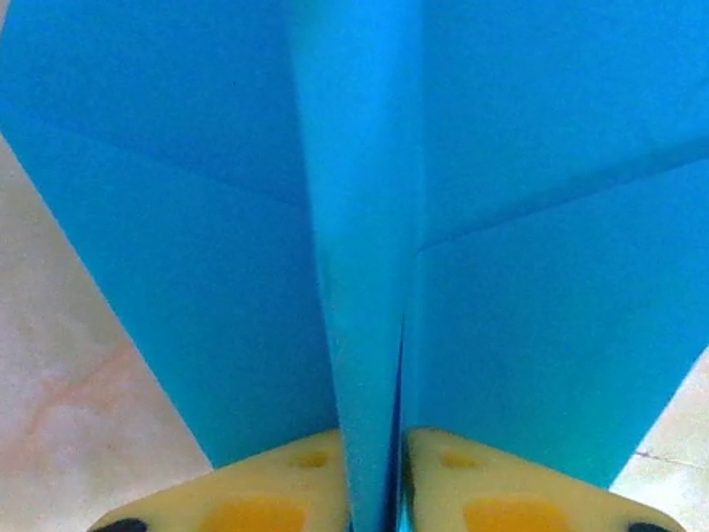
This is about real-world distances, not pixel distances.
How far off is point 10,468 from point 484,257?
78 millimetres

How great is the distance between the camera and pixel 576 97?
0.073m

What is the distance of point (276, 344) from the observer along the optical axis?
83 mm

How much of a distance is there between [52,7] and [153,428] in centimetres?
6.1

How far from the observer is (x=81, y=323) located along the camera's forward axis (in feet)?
0.304

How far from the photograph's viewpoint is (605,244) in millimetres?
78

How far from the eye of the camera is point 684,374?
0.087 metres

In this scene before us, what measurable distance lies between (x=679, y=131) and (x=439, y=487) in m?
0.050

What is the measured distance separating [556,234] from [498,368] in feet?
0.065

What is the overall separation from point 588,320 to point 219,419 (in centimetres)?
5.1

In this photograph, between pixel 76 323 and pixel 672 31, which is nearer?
pixel 672 31

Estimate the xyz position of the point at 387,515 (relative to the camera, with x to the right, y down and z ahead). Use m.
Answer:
(0.004, 0.027, 0.071)

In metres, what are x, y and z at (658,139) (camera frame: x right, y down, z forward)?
(0.036, -0.015, 0.073)

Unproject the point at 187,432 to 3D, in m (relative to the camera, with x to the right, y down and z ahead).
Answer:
(-0.025, 0.025, 0.099)

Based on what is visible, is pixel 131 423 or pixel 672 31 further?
pixel 131 423

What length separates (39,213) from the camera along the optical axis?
87mm

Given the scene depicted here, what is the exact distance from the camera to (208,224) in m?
0.079

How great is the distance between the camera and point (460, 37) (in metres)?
0.072

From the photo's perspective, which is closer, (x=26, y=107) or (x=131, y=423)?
(x=26, y=107)

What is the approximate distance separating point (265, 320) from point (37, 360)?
0.037m

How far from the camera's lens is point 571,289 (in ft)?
0.265
